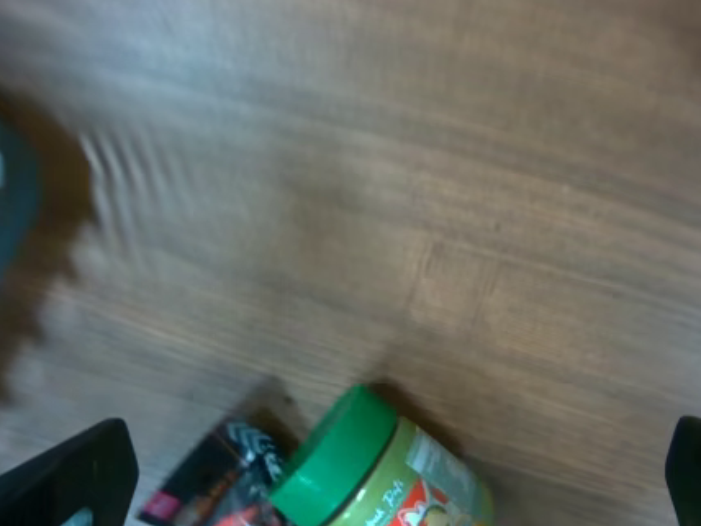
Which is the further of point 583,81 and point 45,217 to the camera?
point 45,217

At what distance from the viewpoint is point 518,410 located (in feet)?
0.902

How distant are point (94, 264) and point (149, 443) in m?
0.099

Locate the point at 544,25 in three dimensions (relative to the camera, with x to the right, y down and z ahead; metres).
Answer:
(0.105, -0.128, 0.275)

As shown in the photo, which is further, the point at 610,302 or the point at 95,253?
the point at 95,253

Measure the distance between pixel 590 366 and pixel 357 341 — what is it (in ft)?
0.409

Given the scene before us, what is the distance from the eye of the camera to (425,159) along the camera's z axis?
0.280 m

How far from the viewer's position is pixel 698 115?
268mm

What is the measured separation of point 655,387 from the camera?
0.269 meters

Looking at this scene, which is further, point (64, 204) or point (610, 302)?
point (64, 204)

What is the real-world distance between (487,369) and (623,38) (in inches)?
7.60

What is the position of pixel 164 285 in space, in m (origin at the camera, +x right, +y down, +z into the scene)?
(-0.097, 0.012, 0.291)

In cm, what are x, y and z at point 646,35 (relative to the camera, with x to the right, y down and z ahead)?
(16.0, -12.3, 27.0)

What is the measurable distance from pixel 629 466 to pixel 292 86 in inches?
10.70

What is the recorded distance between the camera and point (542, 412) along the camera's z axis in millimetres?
274

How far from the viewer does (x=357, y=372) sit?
28.2 cm

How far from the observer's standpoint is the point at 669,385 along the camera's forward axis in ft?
0.880

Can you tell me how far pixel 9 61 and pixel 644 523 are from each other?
1.378ft

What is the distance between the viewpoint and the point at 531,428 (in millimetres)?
274

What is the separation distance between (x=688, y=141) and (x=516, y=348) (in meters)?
0.145

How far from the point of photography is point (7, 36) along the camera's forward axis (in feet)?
0.982
